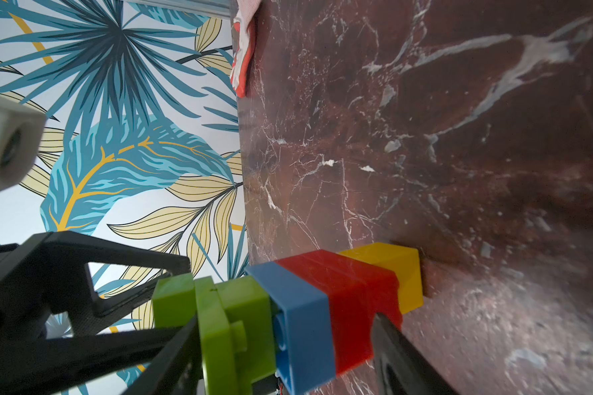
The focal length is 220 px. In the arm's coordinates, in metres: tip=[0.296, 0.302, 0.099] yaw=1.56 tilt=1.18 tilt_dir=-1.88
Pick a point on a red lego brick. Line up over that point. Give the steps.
Red lego brick: pixel (359, 286)
Spot straight below the gripper: (288, 324)
Offset right in the image ≈ 0.006 m
Offset up in the image ≈ 0.012 m
Image right, in the arm's axes = (cos(yaw), sin(yaw)) = (cos(1.56), sin(1.56)) = (0.011, 1.000)
Image up, in the arm's axes = (-sin(yaw), cos(yaw)) = (-1.000, 0.011)
Move = offset right × image right + offset up × image up = 0.006 × (0.011, 1.000) + 0.012 × (-1.000, 0.011) = (-0.012, 0.006) m
New position = tip + move = (0.296, 0.302) + (-0.012, 0.006) = (0.284, 0.308) m
Length of the move = √((-0.012)² + 0.006²) = 0.013 m
Lined up before moving (within 0.02 m)? 0.013 < 0.02, so yes
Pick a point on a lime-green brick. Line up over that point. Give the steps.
Lime-green brick: pixel (173, 296)
Spot straight below the gripper: (288, 324)
Offset right in the image ≈ -0.035 m
Offset up in the image ≈ 0.003 m
Image right, in the arm's axes = (cos(yaw), sin(yaw)) = (cos(1.56), sin(1.56)) = (0.011, 1.000)
Image up, in the arm's axes = (-sin(yaw), cos(yaw)) = (-1.000, 0.011)
Move = offset right × image right + offset up × image up = -0.035 × (0.011, 1.000) + 0.003 × (-1.000, 0.011) = (-0.003, -0.035) m
New position = tip + move = (0.296, 0.302) + (-0.003, -0.035) = (0.293, 0.267) m
Length of the move = √((-0.003)² + (-0.035)²) = 0.035 m
Lined up before moving (within 0.02 m)? 0.035 ≥ 0.02, so no
